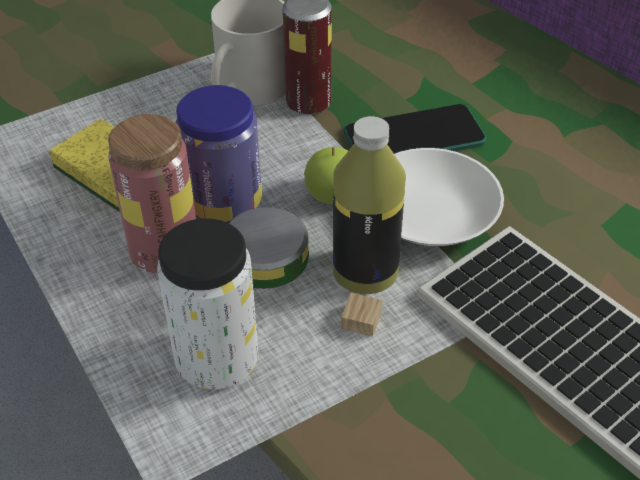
Query: Relative to the bowl near (x=447, y=197), how far back does pixel (x=15, y=245) sit?
A) 85 cm B) 24 cm C) 45 cm
Result: A)
Query: how far the bowl near (x=447, y=197) from the block near (x=361, y=314)
A) 20 cm B) 6 cm C) 4 cm D) 11 cm
Result: A)
Query: Distance, the can near (x=273, y=245) to the jar near (x=221, y=151)?
A) 10 cm B) 15 cm C) 30 cm D) 21 cm
Result: A)
Query: Could you estimate how far the can near (x=273, y=245) is from the camera?
A) 53 cm B) 91 cm
Result: B)
Query: What's the as-the-crow-flies distance from pixel (x=254, y=104) to pixel (x=185, y=299)?
A) 116 cm B) 70 cm C) 43 cm D) 26 cm
Result: C)
